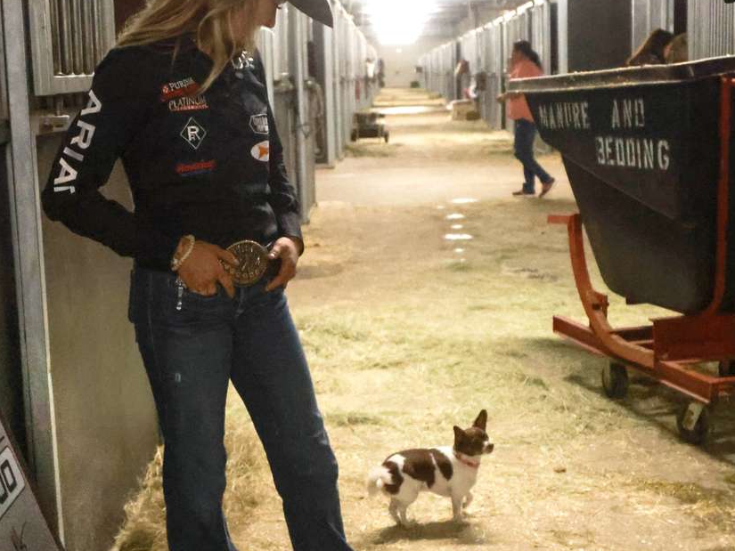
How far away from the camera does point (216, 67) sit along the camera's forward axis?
2.82 metres

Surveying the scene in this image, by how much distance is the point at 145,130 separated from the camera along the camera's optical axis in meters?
2.82

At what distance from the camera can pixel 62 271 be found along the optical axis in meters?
3.56

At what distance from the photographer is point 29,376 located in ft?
10.4

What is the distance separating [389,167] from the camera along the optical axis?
66.2 feet

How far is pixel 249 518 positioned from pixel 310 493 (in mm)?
1452

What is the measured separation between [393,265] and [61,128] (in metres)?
6.73

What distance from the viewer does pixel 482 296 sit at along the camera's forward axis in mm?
8621

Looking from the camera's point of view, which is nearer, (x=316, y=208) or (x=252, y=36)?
(x=252, y=36)

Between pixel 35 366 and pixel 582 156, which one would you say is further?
pixel 582 156

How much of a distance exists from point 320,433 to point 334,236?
29.2 ft

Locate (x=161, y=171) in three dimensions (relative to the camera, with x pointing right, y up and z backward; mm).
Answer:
(-438, 221, -2832)

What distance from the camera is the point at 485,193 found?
50.9 ft

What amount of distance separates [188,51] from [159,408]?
31.1 inches

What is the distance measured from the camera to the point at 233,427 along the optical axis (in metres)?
5.44

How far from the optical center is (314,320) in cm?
784

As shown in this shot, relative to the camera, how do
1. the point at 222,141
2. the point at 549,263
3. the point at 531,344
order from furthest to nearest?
the point at 549,263, the point at 531,344, the point at 222,141

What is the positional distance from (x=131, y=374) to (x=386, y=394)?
184 centimetres

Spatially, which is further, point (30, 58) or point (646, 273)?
point (646, 273)

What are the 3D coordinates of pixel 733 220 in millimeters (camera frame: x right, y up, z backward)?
(1426, 215, -5096)

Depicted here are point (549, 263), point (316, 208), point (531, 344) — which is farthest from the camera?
point (316, 208)

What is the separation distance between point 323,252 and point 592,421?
555 centimetres

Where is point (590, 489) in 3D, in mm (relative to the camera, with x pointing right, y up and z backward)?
(808, -775, -4708)
